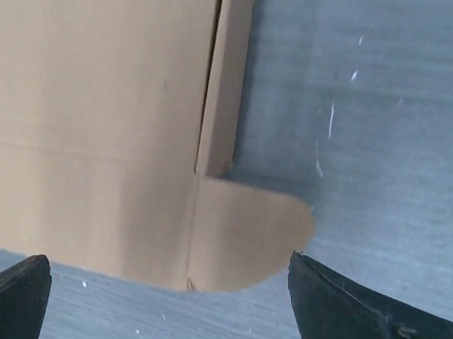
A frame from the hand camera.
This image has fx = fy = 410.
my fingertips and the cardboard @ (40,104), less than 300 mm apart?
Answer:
Yep
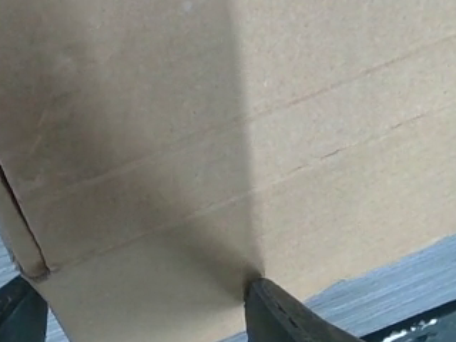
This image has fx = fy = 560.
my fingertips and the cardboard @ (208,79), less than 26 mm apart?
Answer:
Nope
